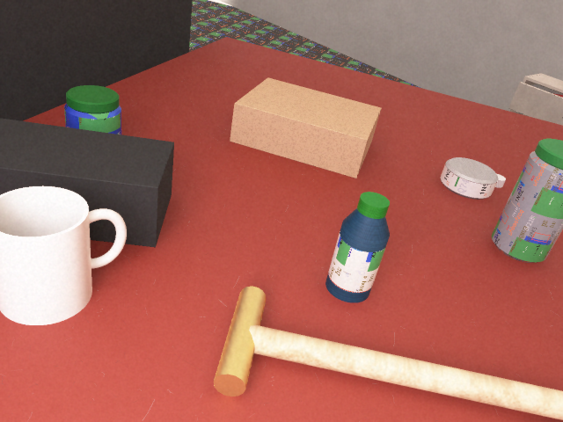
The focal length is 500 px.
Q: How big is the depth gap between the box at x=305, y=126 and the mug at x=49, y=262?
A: 0.360 metres
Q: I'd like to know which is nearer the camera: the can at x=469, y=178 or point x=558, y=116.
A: The can at x=469, y=178
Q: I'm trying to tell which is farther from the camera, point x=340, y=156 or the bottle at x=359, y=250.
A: Point x=340, y=156
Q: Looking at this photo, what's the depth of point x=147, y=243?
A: 0.556 metres
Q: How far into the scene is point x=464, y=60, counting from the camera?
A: 3.549 metres
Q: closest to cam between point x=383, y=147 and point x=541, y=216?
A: Point x=541, y=216
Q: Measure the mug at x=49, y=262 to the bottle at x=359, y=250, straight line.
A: 0.283 metres
